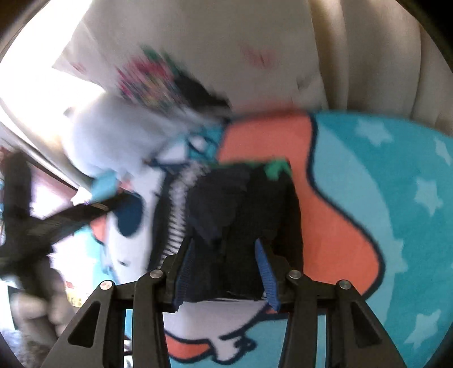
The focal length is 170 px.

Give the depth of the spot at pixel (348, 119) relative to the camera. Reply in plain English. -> About 7.6 in from the camera.
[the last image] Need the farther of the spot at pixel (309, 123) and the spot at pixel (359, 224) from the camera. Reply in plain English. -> It's the spot at pixel (309, 123).
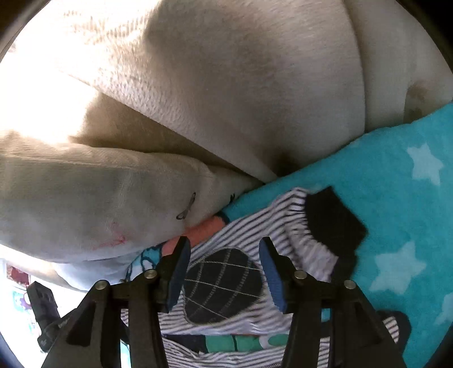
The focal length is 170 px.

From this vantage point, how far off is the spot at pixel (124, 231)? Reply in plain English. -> The camera is 5.4 in from the spot at pixel (124, 231).
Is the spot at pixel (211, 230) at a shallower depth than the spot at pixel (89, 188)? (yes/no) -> No.
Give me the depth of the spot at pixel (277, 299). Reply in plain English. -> Around 2.8 in.
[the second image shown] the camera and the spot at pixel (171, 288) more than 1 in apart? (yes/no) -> Yes.
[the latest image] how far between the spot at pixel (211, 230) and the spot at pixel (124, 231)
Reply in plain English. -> Somewhere around 4.1 in.
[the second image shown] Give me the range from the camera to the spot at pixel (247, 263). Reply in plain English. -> 6.6 in from the camera.
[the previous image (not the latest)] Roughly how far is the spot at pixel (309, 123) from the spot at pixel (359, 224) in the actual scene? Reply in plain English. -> Best guess: 6.2 in.
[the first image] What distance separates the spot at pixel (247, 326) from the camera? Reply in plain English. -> It's roughly 5.7 in from the lens.
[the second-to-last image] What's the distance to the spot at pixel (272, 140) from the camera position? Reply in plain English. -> Roughly 9.1 in.
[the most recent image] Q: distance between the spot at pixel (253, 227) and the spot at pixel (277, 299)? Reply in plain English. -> The distance is about 4.2 in.
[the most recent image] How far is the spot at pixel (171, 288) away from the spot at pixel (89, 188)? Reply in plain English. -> Estimated: 3.4 in.
